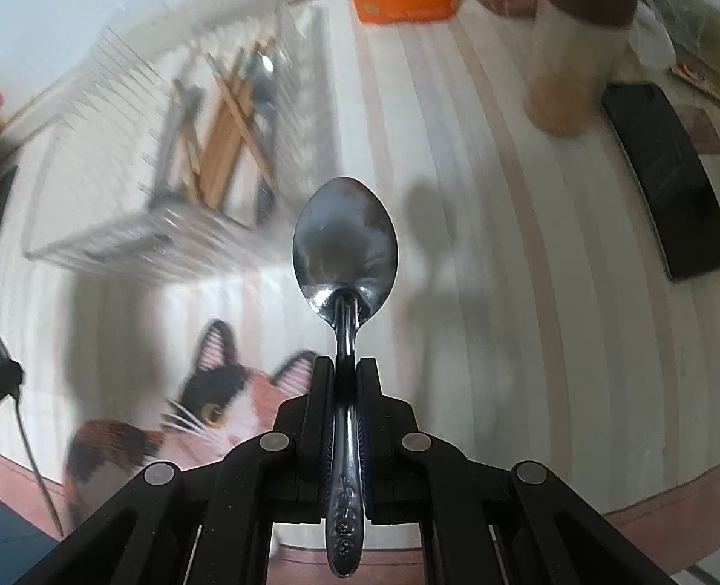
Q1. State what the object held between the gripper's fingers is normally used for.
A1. It is normally used for scooping, stirring or eating food.

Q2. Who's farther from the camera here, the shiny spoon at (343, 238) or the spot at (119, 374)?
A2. the spot at (119, 374)

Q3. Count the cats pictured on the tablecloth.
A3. There is one cat pictured on the tablecloth.

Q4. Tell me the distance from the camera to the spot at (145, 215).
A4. 14.0 cm

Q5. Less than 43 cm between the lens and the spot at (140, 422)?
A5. yes

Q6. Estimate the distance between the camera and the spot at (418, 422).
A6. 20.0 cm

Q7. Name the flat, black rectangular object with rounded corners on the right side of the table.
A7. It looks like a smartphone.

